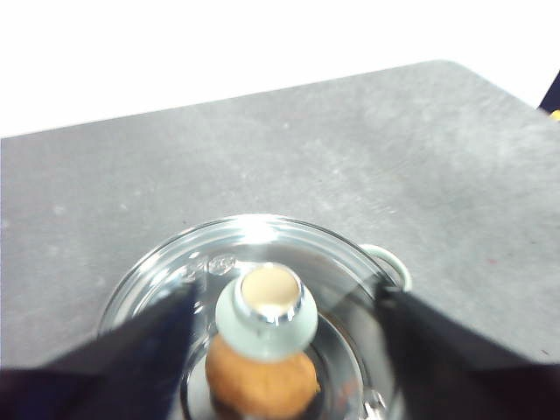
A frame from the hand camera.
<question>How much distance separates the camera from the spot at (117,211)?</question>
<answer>I'd say 21.7 inches.</answer>
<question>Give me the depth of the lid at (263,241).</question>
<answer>I'd estimate 14.6 inches.</answer>
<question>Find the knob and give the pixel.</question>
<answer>(267,310)</answer>
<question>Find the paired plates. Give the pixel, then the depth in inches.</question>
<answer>I can't find the paired plates in this picture.</answer>
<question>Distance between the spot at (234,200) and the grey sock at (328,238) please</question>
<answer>I can't spot any grey sock.</answer>
